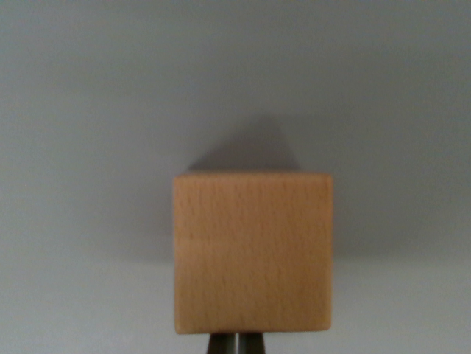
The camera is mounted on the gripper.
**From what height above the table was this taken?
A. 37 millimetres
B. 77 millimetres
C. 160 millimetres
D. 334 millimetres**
C

